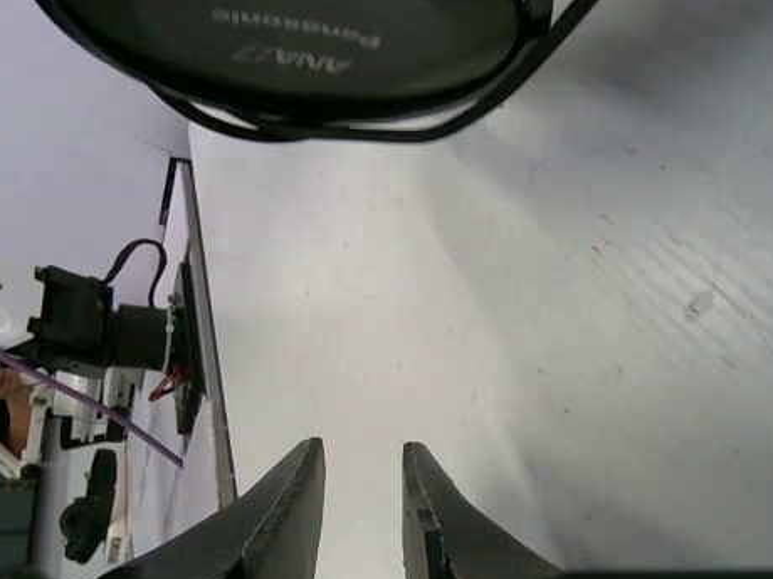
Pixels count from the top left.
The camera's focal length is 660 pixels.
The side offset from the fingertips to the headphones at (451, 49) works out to 16 millimetres to the right.
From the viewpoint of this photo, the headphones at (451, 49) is 104 millimetres away.
